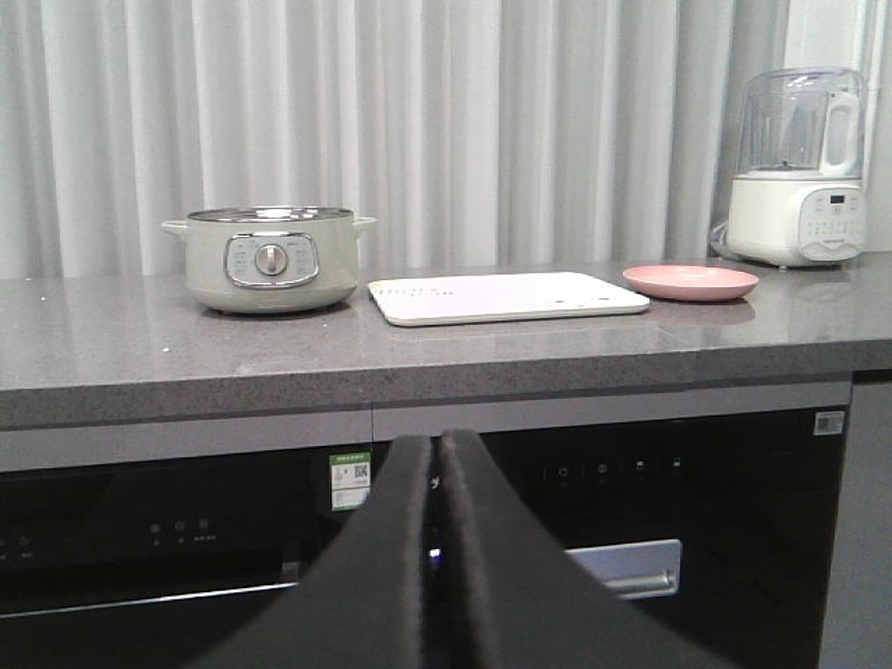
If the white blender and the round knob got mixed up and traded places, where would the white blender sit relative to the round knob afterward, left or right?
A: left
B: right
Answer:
A
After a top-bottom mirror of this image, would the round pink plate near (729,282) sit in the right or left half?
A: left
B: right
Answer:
B
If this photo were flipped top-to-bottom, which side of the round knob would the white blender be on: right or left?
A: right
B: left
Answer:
A
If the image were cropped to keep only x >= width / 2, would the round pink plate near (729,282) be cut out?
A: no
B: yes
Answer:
A
